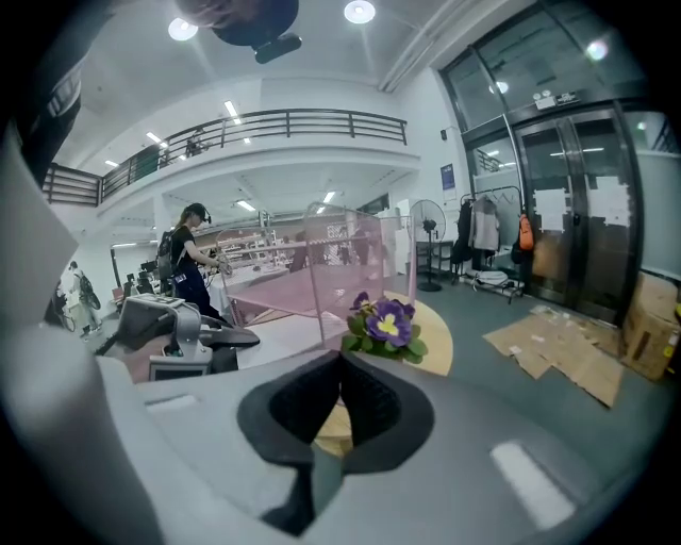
Give the depth of pixel (470, 306) relative to the camera. Measure in feet.
5.7
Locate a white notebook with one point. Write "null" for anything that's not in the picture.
null
Find a purple flower and give the pixel. Write "null" for anything that's not in the picture.
(388, 323)
